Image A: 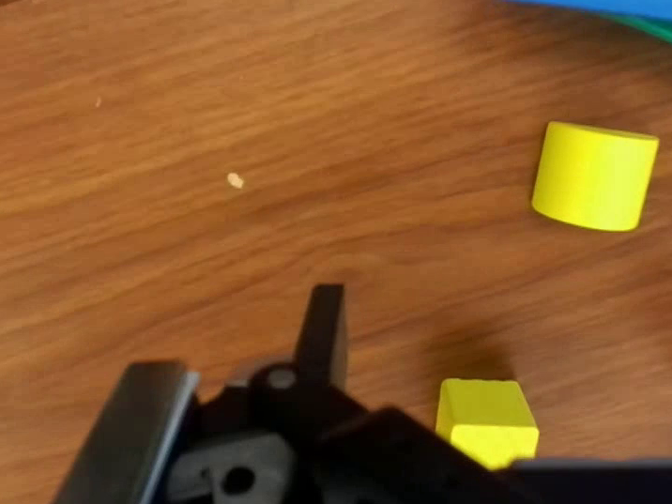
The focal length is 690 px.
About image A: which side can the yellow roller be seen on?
right
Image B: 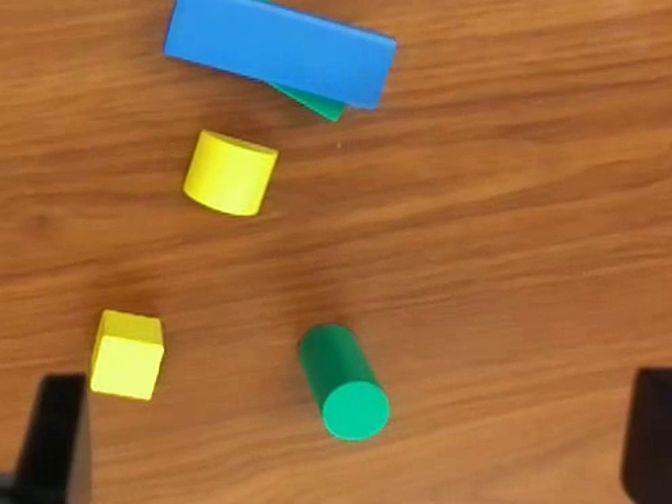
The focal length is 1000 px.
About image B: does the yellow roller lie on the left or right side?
left
